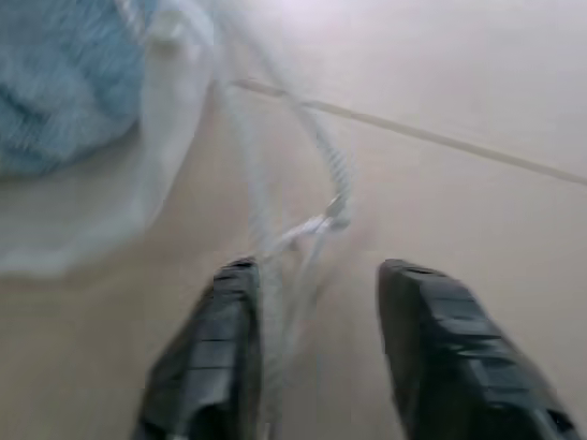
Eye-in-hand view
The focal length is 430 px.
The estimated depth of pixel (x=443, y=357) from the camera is 64 millimeters.
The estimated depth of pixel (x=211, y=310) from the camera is 71 millimeters.
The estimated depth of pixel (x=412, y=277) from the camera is 81 millimeters.
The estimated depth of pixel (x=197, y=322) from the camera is 69 millimeters.
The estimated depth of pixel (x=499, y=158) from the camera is 163 millimeters.
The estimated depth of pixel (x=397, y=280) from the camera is 86 millimeters.
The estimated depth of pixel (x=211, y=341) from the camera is 64 millimeters.
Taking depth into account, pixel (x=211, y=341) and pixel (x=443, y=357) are 35 millimeters apart.
